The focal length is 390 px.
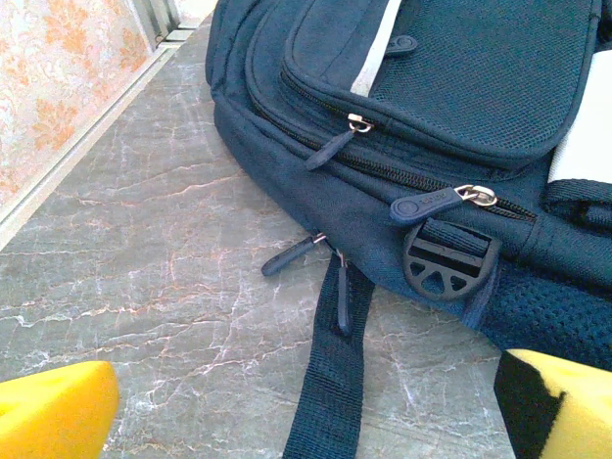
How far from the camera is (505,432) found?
14.4cm

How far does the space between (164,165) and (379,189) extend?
159 millimetres

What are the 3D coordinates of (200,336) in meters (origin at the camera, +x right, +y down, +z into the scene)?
(-0.050, 0.050, 0.179)

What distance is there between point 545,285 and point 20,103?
398mm

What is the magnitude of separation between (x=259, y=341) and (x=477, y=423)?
0.308ft

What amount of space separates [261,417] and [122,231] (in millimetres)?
137

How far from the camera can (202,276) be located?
7.89 inches

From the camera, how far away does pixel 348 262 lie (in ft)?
0.597

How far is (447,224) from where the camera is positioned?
154 millimetres

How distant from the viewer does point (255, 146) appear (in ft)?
0.680

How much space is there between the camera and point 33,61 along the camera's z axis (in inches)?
12.90

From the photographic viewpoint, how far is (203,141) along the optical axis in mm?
274

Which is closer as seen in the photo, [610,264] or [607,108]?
[610,264]

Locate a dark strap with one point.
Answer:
(330, 385)

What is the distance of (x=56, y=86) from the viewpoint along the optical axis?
1.154 feet

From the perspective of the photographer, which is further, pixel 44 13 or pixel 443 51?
pixel 44 13

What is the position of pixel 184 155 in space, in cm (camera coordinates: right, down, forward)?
(-8.5, -5.2, 26.6)

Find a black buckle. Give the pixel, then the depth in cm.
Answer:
(450,263), 14.8 cm

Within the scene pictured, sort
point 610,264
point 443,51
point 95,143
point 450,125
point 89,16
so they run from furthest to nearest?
point 89,16 > point 95,143 > point 443,51 > point 450,125 > point 610,264
